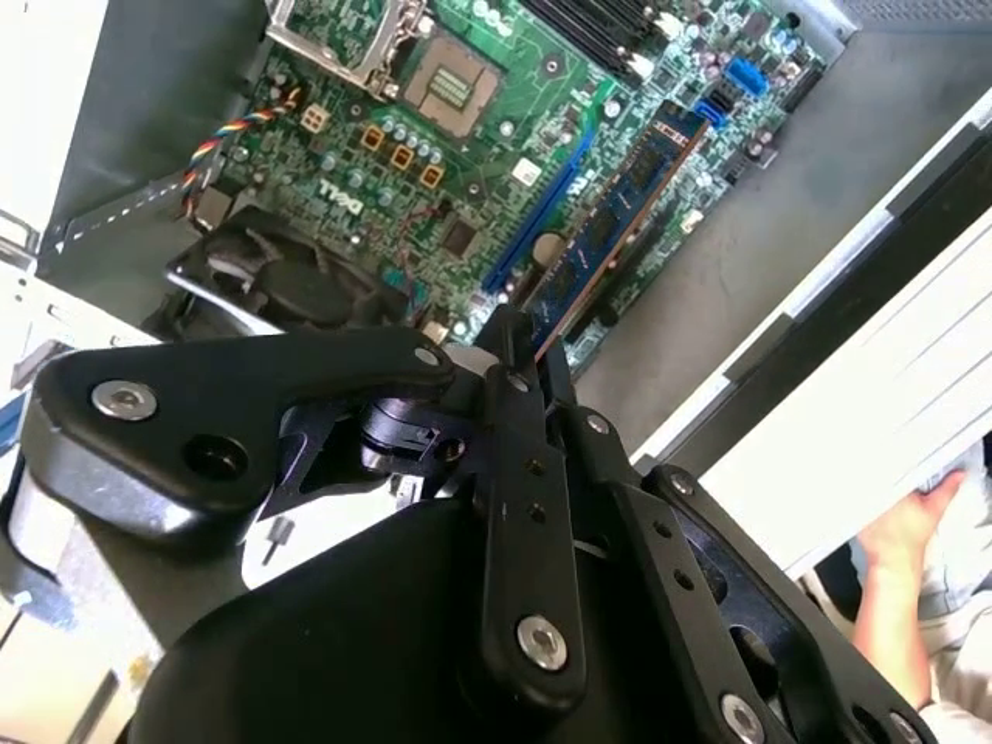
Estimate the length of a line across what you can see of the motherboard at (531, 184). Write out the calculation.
Real size: about 28.1 cm
Edges: (233, 184), (733, 184)
Size in pixels = 733 - 233 = 500 px
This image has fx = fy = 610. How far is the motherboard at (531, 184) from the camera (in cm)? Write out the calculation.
Distance from the camera = focal length * real size / size in pixels = 610 * 28.1 / 500 = 34.3 cm
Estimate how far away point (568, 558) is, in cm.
7.7
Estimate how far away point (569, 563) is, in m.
0.077
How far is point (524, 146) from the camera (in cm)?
33.4
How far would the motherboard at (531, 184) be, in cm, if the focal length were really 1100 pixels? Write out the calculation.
Distance from the camera = focal length * real size / size in pixels = 1100 * 28.1 / 500 = 61.8 cm
